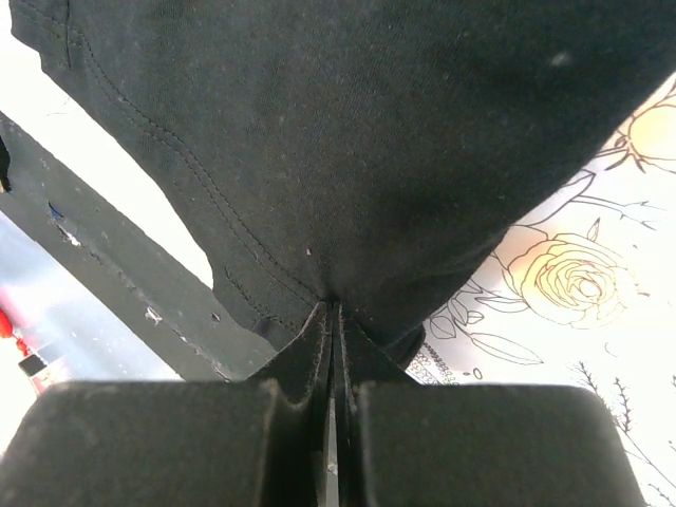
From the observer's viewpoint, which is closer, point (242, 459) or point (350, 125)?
point (242, 459)

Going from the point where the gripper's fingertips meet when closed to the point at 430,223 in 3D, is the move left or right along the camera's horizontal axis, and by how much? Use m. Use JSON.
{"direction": "right", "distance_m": 0.024}

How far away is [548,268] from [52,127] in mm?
234

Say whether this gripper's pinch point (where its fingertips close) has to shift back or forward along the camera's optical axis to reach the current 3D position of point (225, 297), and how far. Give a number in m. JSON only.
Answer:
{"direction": "forward", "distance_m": 0.042}

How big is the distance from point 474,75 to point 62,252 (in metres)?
0.315

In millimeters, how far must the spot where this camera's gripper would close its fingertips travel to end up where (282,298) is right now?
25

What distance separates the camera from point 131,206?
0.667ft

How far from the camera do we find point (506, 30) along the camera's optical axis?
2.92 inches

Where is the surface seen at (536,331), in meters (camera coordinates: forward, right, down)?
(0.112, 0.054, 0.020)

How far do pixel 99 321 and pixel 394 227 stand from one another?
0.313 metres

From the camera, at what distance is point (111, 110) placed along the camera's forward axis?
163 mm

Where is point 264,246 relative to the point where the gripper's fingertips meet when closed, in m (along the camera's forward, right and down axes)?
(0.004, -0.026, -0.023)

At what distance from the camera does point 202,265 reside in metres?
0.194

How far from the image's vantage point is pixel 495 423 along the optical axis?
3.2cm

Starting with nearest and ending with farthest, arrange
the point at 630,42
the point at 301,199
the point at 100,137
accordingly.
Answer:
the point at 630,42, the point at 301,199, the point at 100,137

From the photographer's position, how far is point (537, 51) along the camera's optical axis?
0.241 feet

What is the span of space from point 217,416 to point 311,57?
91 mm

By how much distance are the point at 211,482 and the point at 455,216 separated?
0.273ft

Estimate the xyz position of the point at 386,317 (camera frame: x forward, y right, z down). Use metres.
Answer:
(0.126, 0.014, 0.018)

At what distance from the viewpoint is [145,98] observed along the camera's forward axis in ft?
0.487

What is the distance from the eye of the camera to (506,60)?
0.253 feet

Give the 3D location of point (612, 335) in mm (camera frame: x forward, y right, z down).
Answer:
(100, 67, 19)

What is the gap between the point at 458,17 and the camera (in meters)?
0.077

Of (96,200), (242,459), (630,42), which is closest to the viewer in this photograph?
(242,459)

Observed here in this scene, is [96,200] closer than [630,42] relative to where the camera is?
No

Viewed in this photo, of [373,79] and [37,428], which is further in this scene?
[373,79]

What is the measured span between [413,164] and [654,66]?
0.156 ft
